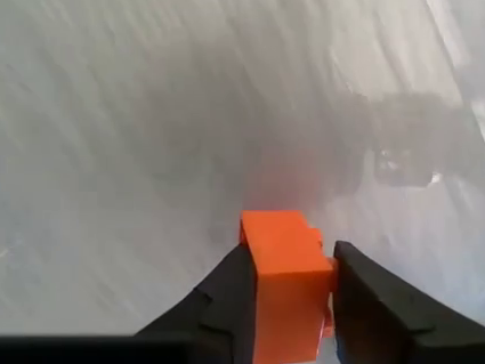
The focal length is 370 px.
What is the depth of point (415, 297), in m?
0.07
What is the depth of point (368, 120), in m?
0.12
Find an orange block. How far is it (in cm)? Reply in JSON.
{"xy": [296, 282], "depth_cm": 8.8}
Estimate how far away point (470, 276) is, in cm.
13.5
